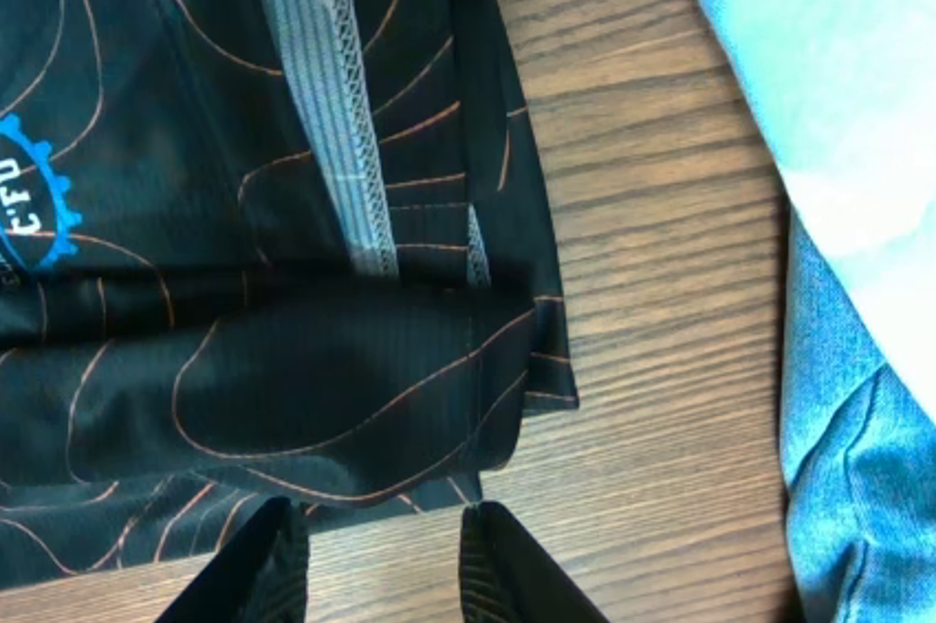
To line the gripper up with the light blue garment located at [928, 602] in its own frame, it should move 15.4 centimeters to the right and 9.5 centimeters down.
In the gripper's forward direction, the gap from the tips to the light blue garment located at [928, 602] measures 7.2 centimeters.
